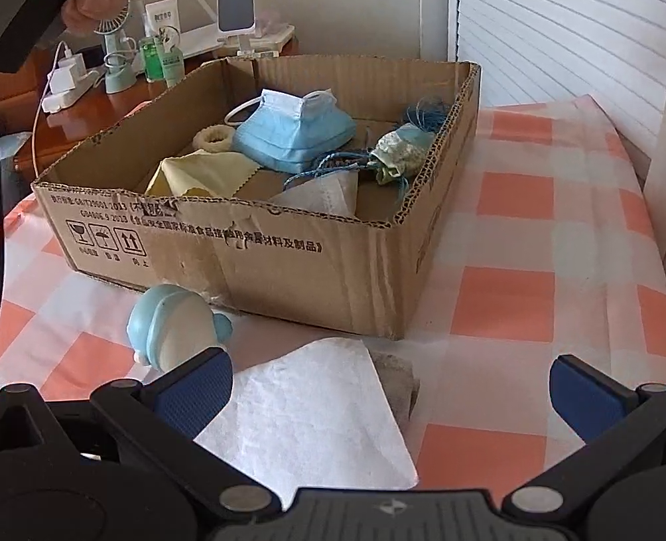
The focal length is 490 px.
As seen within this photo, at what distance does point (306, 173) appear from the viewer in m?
0.354

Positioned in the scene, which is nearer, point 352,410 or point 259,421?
point 352,410

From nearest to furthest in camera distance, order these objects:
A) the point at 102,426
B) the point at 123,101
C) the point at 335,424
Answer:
the point at 102,426, the point at 335,424, the point at 123,101

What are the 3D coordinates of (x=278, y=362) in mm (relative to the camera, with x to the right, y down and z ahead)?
(-28, 46, 246)

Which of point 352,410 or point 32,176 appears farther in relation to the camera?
point 32,176

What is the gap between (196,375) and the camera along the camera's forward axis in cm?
11.8

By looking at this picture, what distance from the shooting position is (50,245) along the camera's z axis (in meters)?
0.371

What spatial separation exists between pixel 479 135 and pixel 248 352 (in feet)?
0.925

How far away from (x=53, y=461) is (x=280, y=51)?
899mm

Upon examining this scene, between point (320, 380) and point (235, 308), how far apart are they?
0.082 metres

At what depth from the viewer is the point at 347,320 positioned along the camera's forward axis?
9.96 inches

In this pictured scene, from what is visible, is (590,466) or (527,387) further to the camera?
(527,387)

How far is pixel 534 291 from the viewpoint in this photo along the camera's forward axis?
0.881 ft

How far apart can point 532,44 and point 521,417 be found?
57.3 centimetres

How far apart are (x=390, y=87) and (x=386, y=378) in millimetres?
283

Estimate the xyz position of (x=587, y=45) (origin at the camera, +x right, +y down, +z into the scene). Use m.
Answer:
(0.278, -0.250, 0.456)

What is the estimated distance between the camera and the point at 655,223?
33.9cm

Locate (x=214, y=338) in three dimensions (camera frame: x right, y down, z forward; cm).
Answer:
(-6.1, 3.5, 24.9)

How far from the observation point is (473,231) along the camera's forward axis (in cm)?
31.6

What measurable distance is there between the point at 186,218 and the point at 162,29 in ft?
2.033

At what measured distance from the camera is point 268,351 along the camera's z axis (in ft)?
0.872

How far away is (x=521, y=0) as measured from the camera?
0.597 meters

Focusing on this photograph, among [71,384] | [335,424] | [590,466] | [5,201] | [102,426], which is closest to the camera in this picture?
[590,466]
